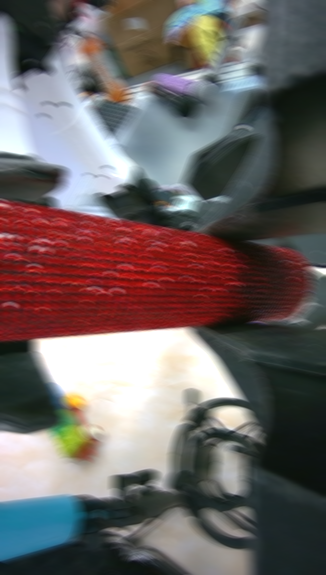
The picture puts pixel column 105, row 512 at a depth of 228 millimeters.
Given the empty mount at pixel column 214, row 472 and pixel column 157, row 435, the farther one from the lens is pixel column 157, row 435.
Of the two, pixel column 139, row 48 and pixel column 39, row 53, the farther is pixel column 139, row 48.
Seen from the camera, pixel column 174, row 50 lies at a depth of 2462 millimeters.
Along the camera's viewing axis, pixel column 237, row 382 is 90 millimeters out.
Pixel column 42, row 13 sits 314 millimeters from the camera.
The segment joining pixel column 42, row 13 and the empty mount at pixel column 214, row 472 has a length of 490 millimeters.
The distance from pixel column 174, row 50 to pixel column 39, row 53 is 2746 millimeters.
